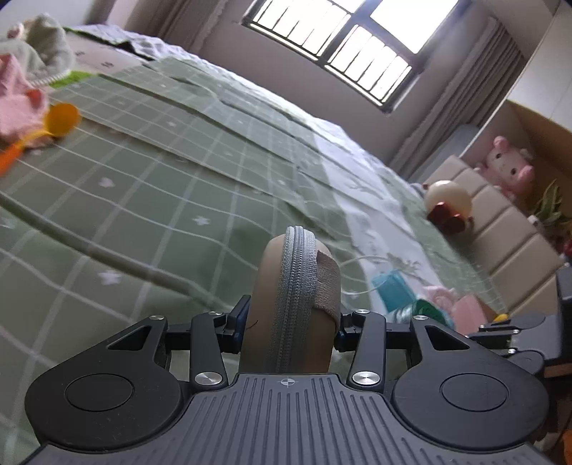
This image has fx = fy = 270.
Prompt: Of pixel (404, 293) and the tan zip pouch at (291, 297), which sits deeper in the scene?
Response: pixel (404, 293)

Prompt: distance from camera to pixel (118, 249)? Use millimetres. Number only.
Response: 166

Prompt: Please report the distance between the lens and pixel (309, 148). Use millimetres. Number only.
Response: 664

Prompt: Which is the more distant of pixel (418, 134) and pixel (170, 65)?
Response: pixel (418, 134)

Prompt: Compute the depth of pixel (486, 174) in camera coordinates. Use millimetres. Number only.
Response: 1235

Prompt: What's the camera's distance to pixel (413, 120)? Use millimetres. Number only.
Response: 1938

